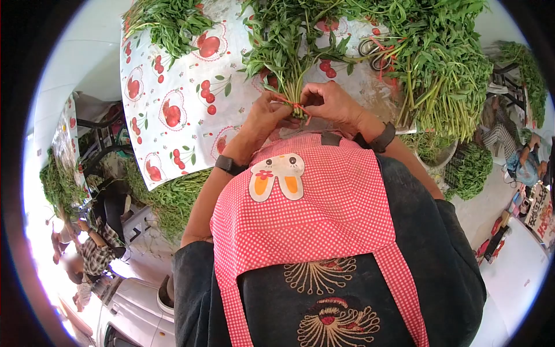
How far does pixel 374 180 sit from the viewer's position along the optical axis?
0.183 metres

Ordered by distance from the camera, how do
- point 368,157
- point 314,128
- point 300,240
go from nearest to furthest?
point 300,240 → point 368,157 → point 314,128

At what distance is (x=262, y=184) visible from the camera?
0.185m

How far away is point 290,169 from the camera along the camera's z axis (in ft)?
0.683

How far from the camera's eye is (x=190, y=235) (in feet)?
0.836

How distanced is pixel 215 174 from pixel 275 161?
0.421 feet

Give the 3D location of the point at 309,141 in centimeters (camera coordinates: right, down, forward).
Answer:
(2.5, -5.9, 29.2)

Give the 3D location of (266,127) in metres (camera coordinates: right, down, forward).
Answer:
(-0.048, -0.086, 0.298)

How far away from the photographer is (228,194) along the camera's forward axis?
20.1 cm

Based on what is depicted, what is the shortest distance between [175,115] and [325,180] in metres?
0.446

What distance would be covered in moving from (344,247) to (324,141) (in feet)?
0.509

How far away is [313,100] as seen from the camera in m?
0.346

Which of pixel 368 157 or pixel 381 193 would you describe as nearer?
pixel 381 193

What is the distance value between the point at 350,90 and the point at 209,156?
1.302 ft

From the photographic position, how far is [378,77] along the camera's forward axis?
35.9cm

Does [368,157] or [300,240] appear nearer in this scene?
[300,240]

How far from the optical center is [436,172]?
142.9 cm

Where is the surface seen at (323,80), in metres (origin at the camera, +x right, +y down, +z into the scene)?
(0.069, -0.225, 0.368)

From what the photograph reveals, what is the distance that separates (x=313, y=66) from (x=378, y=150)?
24.1 cm

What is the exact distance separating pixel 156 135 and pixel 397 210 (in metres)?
0.605

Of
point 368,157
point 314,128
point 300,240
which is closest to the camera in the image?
point 300,240

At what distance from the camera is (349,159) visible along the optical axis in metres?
0.211
